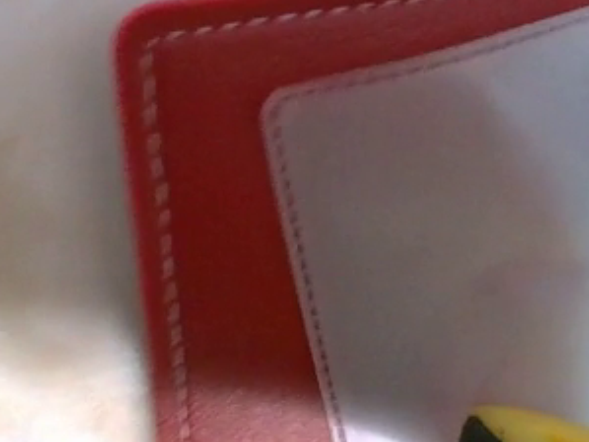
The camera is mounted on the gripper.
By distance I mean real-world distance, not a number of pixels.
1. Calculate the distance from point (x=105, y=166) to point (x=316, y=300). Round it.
approx. 0.03 metres
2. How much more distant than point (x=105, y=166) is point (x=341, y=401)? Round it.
approx. 0.02 metres
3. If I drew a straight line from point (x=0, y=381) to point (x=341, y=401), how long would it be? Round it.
approx. 0.05 metres
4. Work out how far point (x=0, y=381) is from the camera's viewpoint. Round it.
approx. 0.09 metres
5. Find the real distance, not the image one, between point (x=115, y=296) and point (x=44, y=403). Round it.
approx. 0.02 metres
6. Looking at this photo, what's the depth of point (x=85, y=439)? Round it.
approx. 0.10 metres
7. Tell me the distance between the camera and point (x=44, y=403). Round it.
approx. 0.10 metres
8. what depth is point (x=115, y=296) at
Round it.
approx. 0.09 metres
